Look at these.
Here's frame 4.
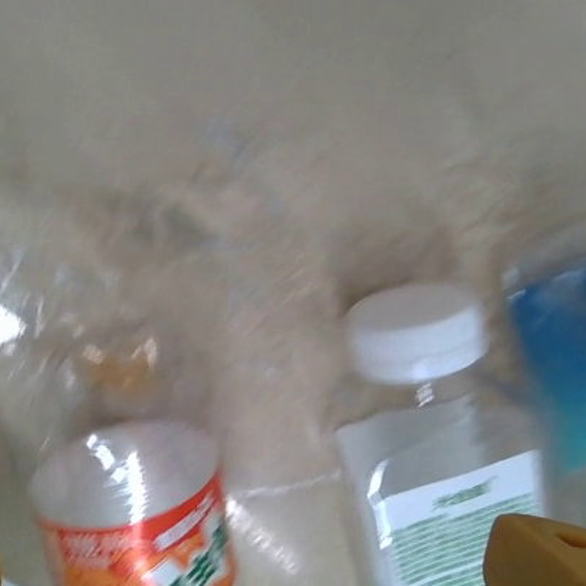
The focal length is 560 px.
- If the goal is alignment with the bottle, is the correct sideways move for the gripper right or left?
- Left.
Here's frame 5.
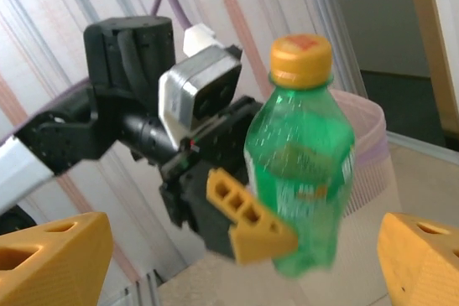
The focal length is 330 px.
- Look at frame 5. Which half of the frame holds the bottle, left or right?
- Right.
